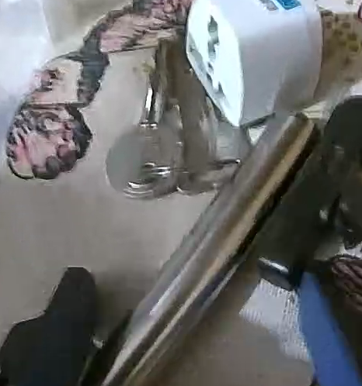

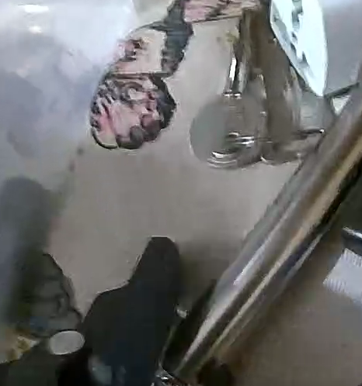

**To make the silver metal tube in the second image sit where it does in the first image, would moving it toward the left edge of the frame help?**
yes

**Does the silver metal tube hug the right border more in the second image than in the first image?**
yes

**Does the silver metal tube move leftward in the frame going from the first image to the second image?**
no

